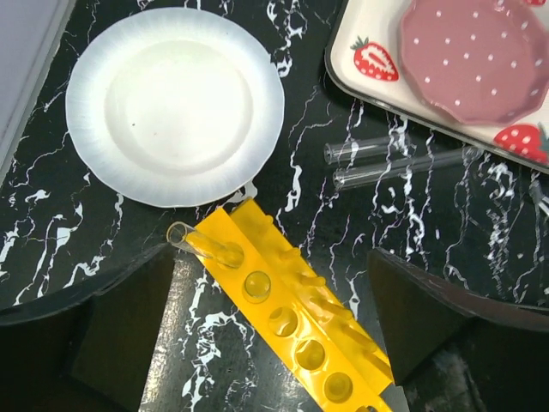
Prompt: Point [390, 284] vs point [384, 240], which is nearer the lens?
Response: Point [390, 284]

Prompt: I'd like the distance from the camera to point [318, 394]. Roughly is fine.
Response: ~0.24 meters

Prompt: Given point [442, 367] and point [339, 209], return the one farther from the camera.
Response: Point [339, 209]

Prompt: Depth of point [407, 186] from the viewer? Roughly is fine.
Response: ~0.38 meters

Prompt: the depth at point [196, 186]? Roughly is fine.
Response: ~0.31 meters

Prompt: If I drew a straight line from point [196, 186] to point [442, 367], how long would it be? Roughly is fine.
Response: ~0.26 meters

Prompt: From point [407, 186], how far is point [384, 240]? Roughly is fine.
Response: ~0.07 meters

